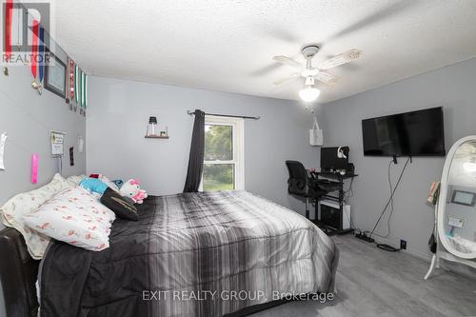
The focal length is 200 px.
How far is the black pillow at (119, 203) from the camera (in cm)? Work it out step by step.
Edge pixels: (101, 196), (138, 216)
True span ≈ 36.8 cm
Span in pixels = √((138 − 101)² + (216 − 196)²) = 42 px
Depth = focal length × true span / span in pixels = 200 × 36.8 / 42 = 175.2 cm
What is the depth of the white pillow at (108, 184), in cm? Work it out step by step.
Edge pixels: (99, 174), (119, 191)
True span ≈ 29.4 cm
Span in pixels = √((119 − 99)² + (191 − 174)²) = 26 px
Depth = focal length × true span / span in pixels = 200 × 29.4 / 26 = 226.2 cm
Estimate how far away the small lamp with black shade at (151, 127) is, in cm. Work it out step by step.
Edge pixels: (153, 116), (150, 136)
True span ≈ 30.1 cm
Span in pixels = √((153 − 150)² + (136 − 116)²) = 20 px
Depth = focal length × true span / span in pixels = 200 × 30.1 / 20 = 301.0 cm
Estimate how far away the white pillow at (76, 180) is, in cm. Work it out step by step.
Edge pixels: (66, 178), (85, 176)
True span ≈ 19.2 cm
Span in pixels = √((85 − 66)² + (178 − 176)²) = 19 px
Depth = focal length × true span / span in pixels = 200 × 19.2 / 19 = 202.1 cm
